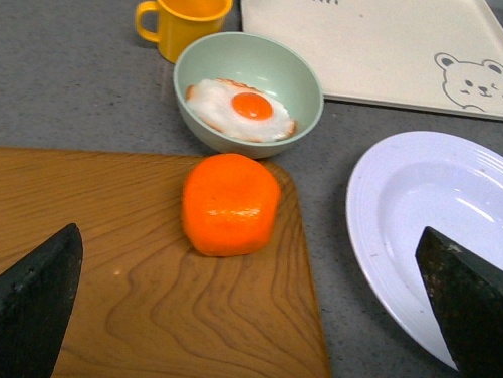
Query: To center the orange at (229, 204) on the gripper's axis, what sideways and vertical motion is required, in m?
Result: 0.003 m to the right, 0.088 m down
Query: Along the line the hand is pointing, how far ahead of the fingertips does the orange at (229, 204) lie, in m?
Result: roughly 0.139 m
